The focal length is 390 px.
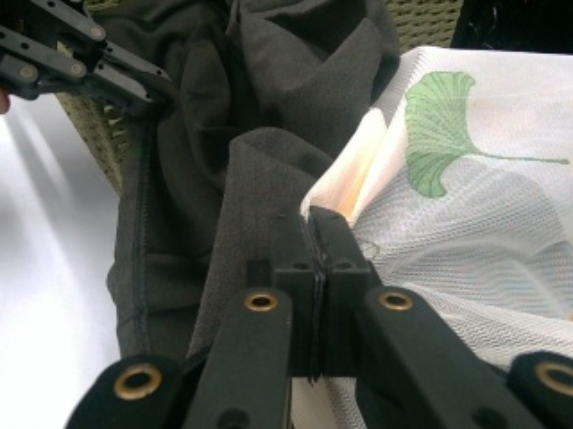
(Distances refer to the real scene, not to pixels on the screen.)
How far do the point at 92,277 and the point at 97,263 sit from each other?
1.2cm

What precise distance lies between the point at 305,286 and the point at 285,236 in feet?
0.057

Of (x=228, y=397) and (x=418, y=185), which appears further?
(x=418, y=185)

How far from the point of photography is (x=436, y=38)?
40.7 cm

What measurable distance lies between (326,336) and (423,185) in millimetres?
116

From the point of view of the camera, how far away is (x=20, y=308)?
0.249 m

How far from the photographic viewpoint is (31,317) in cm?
24.5

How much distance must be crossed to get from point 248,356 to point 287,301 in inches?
0.64

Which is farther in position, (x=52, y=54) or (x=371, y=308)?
(x=52, y=54)

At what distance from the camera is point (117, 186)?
12.26 inches

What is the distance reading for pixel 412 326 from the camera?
0.065 metres

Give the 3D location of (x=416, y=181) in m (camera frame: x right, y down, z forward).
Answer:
(0.058, -0.015, 0.177)

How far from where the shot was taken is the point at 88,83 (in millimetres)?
215

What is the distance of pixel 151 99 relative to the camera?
0.233m

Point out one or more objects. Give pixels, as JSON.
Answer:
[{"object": "garment", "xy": [283, 54]}]

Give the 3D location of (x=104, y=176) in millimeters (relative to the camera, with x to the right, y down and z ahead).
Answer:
(-159, -34, 333)

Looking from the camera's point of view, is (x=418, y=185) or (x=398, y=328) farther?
(x=418, y=185)

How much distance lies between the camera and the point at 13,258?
0.274 metres
